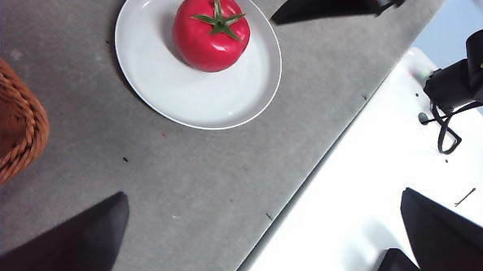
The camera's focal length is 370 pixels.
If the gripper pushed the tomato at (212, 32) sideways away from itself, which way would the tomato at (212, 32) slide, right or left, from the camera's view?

left

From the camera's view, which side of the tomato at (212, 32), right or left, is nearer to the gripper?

right

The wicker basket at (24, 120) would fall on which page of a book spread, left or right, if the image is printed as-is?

left

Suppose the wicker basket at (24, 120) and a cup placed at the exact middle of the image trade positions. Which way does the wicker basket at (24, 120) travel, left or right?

right

